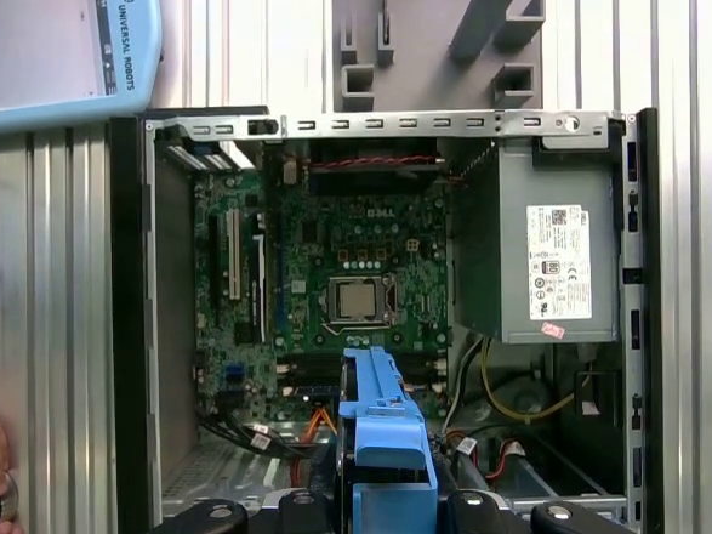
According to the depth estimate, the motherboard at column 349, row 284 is 46.0 cm from the camera.
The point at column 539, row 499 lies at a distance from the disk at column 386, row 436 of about 25.1 cm.
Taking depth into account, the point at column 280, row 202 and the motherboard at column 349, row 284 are 10.4 cm apart.
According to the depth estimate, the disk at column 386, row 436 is 12.6 cm from the camera.
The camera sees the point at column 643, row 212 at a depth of 31.9 cm.
